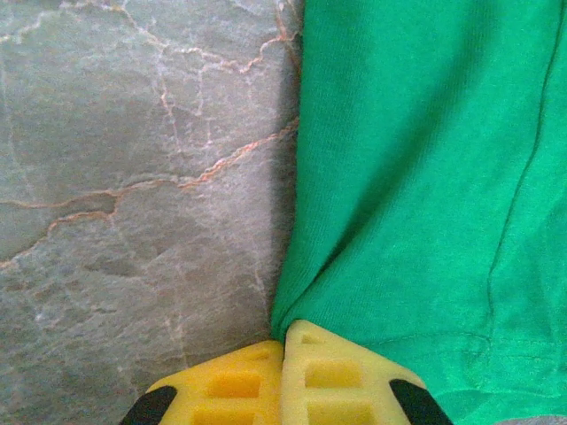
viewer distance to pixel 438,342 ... 11 cm
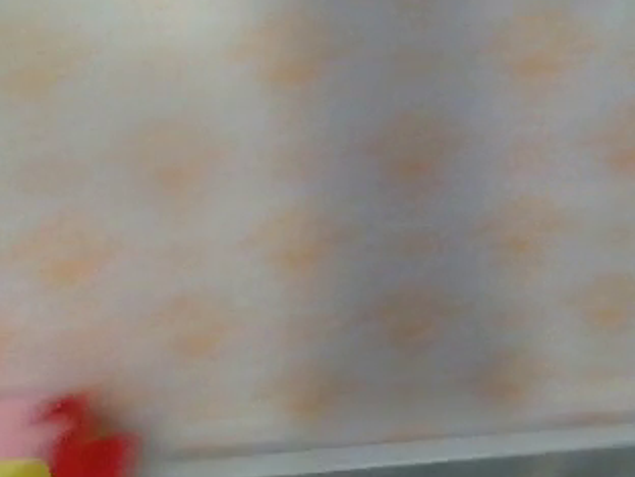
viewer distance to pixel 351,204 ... 50 cm
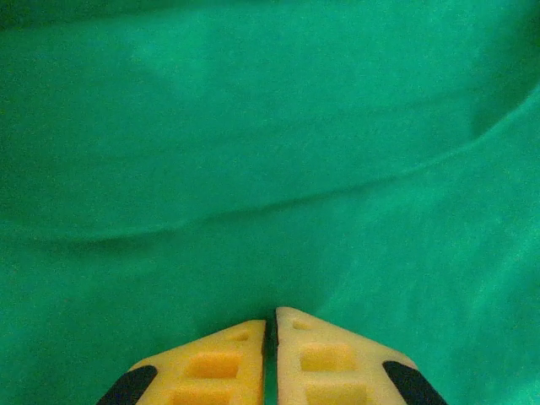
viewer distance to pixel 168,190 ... 10 cm
